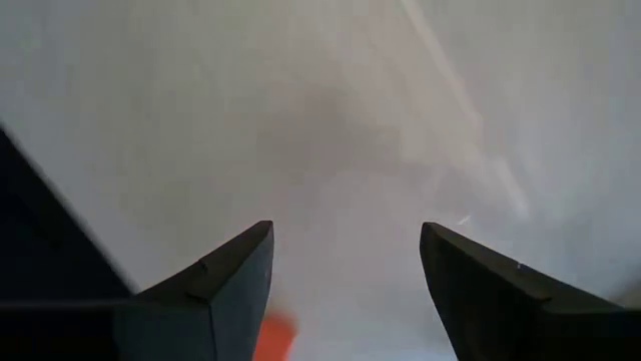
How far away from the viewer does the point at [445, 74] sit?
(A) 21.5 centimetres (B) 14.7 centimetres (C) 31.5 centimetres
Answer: A
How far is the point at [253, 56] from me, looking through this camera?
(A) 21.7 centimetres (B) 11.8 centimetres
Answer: A
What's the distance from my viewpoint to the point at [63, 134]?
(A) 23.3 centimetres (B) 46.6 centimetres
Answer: A
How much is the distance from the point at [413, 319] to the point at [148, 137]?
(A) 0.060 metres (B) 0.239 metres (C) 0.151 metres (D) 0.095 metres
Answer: B
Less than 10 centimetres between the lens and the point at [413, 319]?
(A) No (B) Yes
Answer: A
